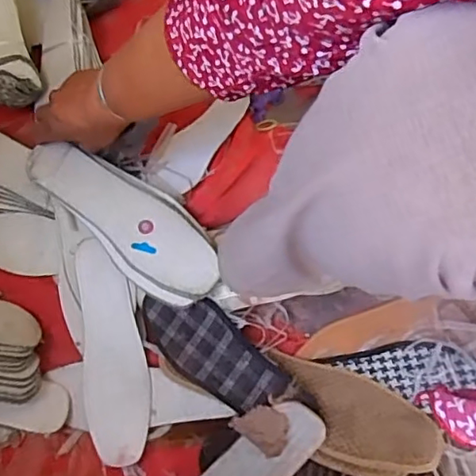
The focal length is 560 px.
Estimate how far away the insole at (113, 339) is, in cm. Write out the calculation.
Edge pixels: (92, 237), (107, 466)
Real span ≈ 23.6 cm
Span in the image = √((107 − 92)² + (466 − 237)²) = 229 px
Depth = focal length × real span / span in the image = 560 × 23.6 / 229 = 57.7 cm
